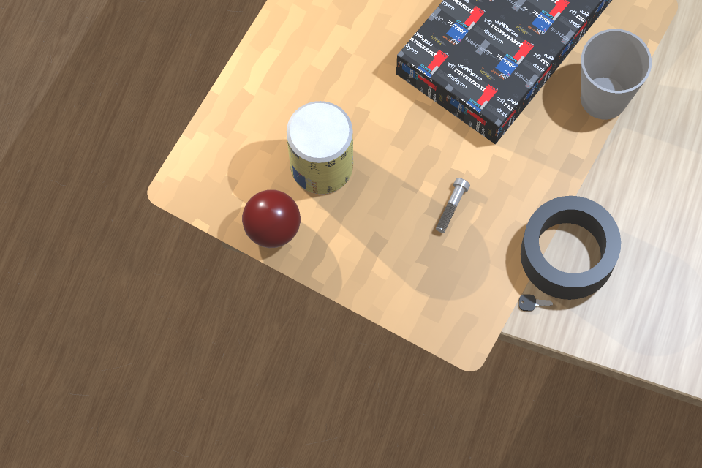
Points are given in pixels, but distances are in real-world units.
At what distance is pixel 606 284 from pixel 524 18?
326mm

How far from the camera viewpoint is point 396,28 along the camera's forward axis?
2.04 metres

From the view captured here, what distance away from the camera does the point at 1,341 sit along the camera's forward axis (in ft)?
8.63

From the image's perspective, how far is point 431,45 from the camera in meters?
1.97

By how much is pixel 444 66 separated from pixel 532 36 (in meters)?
0.11

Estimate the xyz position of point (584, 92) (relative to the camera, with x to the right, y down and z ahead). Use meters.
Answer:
(0.270, -0.164, 1.952)

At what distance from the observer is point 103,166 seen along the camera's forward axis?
272.4cm

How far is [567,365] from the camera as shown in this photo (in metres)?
2.61

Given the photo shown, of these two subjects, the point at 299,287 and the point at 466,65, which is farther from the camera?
the point at 299,287

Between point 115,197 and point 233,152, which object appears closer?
point 233,152

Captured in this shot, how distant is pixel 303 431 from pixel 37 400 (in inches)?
16.25

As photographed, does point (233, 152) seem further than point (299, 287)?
No

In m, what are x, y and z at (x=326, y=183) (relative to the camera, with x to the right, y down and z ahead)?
(-0.028, -0.058, 1.932)

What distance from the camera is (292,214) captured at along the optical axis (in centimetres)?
190.4

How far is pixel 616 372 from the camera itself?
190.2cm

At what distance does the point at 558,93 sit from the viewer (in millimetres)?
2008

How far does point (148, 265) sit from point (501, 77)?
0.90 meters
